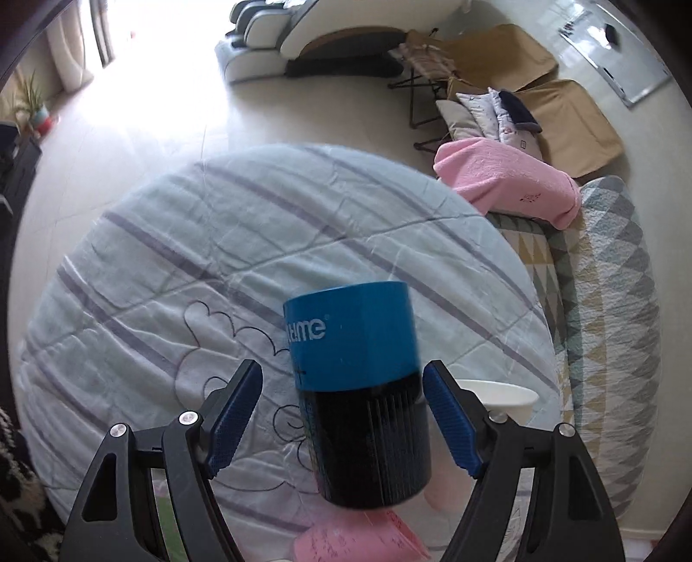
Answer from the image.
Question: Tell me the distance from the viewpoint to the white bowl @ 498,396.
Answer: 0.126m

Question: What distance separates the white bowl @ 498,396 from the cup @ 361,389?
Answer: 0.088m

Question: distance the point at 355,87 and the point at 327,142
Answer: 0.551m

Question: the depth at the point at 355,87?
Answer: 1.188m

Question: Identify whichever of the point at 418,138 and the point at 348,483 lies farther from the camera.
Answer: The point at 418,138

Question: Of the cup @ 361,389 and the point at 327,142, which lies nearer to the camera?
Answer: The cup @ 361,389

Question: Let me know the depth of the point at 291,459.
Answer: 0.138m

